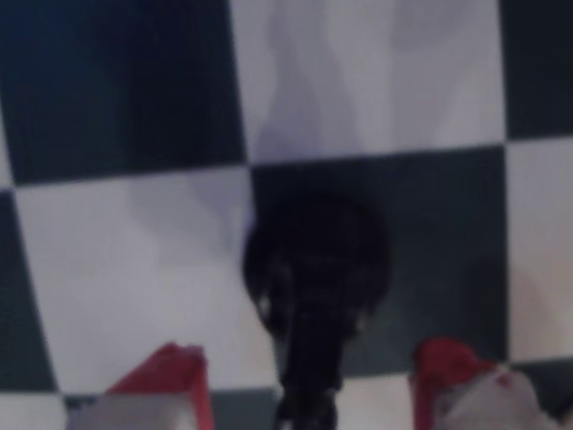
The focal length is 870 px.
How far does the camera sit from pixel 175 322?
13.5cm

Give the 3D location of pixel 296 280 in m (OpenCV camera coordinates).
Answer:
(0.001, 0.009, 0.117)

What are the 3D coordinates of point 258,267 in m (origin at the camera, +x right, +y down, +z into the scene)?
(-0.004, 0.008, 0.125)

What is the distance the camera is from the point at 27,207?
13.0cm

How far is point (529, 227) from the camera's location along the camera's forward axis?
0.417 feet

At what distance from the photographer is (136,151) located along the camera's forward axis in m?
0.13

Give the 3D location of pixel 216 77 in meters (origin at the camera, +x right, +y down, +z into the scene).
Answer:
(-0.010, -0.020, 0.122)

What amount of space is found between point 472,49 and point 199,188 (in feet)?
0.15

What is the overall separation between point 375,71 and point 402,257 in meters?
0.03

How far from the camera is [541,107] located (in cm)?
12.1

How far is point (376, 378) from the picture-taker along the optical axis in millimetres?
137

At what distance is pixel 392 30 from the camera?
11.9 cm

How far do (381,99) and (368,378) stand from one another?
0.149ft

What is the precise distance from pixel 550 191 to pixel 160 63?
6.1 cm

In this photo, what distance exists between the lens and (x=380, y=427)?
0.458 feet

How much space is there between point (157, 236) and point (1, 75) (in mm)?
35

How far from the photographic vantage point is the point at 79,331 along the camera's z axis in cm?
13.7

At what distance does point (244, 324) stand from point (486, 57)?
0.06 metres
